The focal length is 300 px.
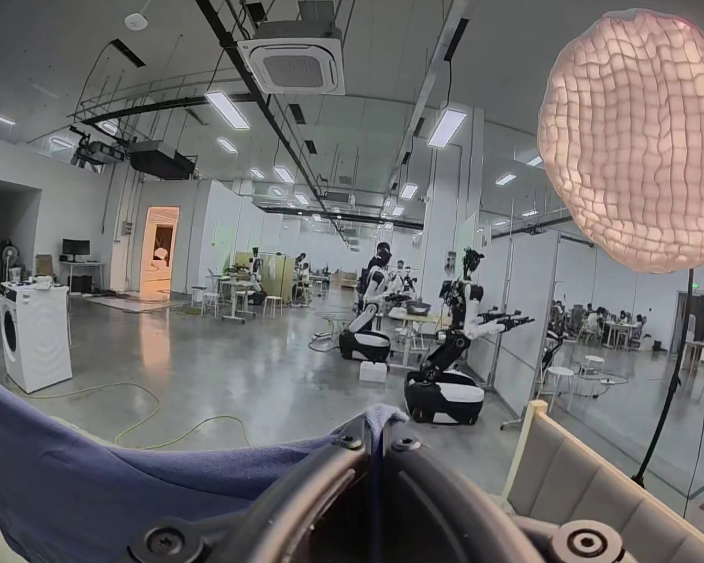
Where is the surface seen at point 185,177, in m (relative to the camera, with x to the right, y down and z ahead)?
(-4.022, -2.487, 6.220)

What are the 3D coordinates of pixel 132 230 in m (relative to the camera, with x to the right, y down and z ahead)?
(-5.387, -1.285, 5.982)

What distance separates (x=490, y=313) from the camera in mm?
2429

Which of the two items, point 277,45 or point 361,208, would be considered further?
point 361,208

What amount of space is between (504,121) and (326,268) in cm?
521.2

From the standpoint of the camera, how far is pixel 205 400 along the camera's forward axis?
2.280 m

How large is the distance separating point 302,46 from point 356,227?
5132mm

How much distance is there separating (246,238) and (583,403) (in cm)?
731.4

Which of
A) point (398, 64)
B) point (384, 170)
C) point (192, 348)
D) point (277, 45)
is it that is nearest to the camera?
point (277, 45)

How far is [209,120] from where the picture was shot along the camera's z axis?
5.696 metres

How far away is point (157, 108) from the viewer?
3836mm

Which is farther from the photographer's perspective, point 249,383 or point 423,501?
point 249,383

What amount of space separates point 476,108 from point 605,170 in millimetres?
5519

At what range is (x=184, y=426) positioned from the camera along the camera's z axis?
71.62 inches

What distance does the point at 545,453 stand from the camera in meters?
0.652

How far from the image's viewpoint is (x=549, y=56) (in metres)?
2.825

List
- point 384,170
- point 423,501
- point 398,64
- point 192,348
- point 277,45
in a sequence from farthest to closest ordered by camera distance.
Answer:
1. point 384,170
2. point 398,64
3. point 192,348
4. point 277,45
5. point 423,501

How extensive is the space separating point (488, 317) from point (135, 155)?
23.399ft

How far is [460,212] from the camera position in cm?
548.2

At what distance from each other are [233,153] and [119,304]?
14.147 ft

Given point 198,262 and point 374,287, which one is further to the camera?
point 198,262

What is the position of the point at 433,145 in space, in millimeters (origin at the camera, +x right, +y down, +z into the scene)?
(1264, -2194, 4345)

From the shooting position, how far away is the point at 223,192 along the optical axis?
6.641 meters
